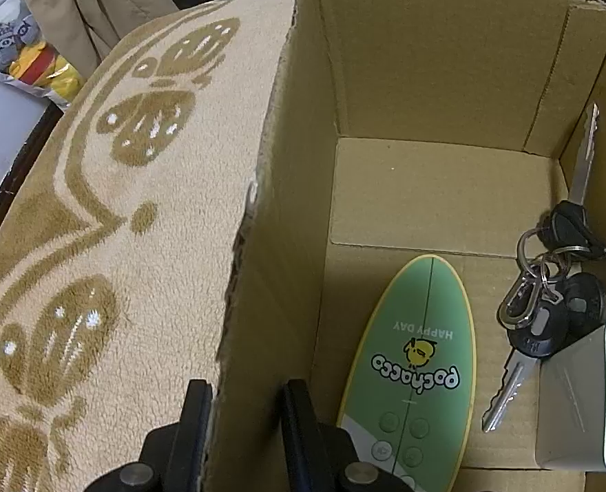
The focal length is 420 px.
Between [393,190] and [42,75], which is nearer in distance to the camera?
[393,190]

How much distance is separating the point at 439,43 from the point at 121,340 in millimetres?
227

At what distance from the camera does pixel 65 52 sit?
83.7 centimetres

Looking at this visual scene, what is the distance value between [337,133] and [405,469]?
17.4cm

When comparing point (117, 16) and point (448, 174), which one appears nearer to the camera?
point (448, 174)

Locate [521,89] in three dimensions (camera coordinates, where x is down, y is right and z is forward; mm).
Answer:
(-78, 109, 179)

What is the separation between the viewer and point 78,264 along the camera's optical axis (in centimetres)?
26.5

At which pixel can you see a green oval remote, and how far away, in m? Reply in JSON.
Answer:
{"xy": [416, 365], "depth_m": 0.171}

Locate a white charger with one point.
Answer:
(603,407)

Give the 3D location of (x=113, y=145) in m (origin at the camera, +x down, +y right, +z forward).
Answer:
(-0.087, -0.155, 0.323)

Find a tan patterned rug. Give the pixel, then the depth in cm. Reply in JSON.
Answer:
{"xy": [143, 276], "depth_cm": 24.2}

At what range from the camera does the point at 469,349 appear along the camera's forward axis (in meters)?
0.172

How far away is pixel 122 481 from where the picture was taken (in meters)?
0.064

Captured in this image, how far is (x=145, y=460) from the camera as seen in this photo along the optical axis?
7.7 centimetres

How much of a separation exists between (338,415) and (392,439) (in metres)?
0.025

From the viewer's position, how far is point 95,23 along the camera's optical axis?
33.07 inches

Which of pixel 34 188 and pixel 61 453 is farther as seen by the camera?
pixel 34 188

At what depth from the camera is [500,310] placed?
0.181 metres

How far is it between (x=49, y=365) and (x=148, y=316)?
8.3 centimetres

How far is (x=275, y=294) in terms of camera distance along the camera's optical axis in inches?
4.48
